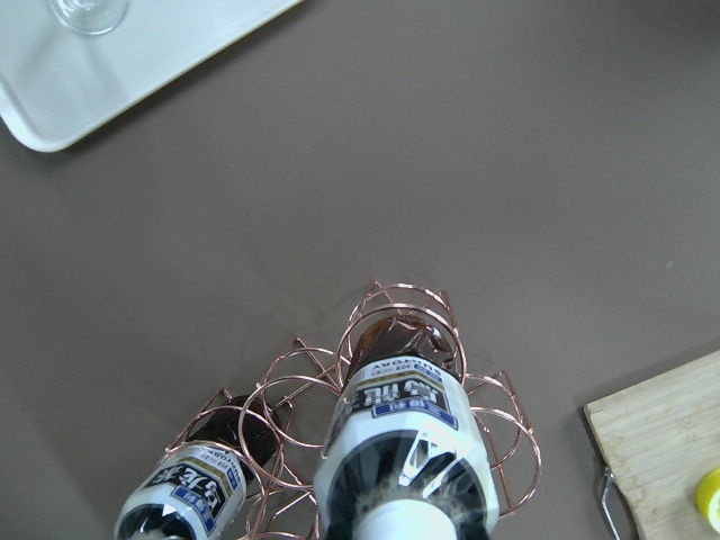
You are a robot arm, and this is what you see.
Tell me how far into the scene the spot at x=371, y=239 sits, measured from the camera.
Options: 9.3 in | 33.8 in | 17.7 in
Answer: 17.7 in
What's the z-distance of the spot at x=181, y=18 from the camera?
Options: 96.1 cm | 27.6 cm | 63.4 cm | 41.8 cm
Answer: 41.8 cm
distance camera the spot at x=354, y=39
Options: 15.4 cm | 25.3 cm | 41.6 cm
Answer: 41.6 cm
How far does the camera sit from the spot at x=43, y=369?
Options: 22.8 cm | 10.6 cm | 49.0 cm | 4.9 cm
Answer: 49.0 cm
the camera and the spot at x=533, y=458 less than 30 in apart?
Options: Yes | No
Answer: Yes
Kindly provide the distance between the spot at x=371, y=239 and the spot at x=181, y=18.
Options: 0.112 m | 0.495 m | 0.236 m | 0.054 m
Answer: 0.236 m
